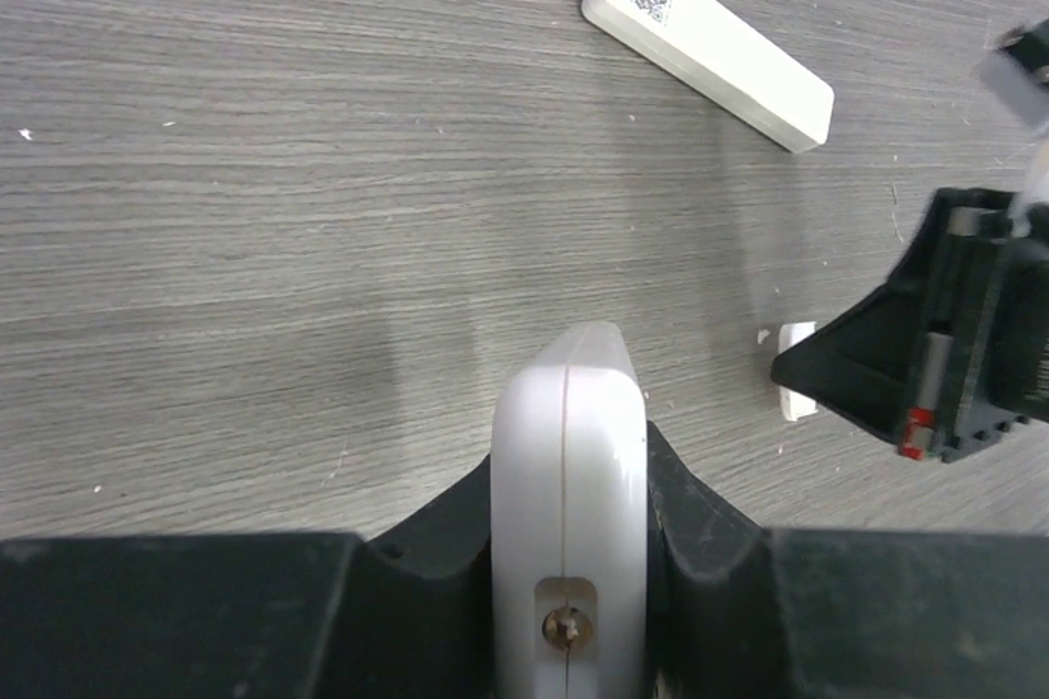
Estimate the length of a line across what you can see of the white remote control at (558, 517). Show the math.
Real size ≈ 1.6 cm
Opposite edges: (491, 517), (646, 517)
Size in pixels = 646 - 491 = 155 px
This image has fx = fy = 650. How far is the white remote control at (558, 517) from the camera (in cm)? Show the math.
Depth = focal length * real size / size in pixels = 650 * 1.6 / 155 = 6.7 cm
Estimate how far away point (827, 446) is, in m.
0.38
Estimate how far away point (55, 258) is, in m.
0.19
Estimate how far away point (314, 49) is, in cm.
23.5
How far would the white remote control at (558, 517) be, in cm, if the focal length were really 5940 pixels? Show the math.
Depth = focal length * real size / size in pixels = 5940 * 1.6 / 155 = 61.3 cm
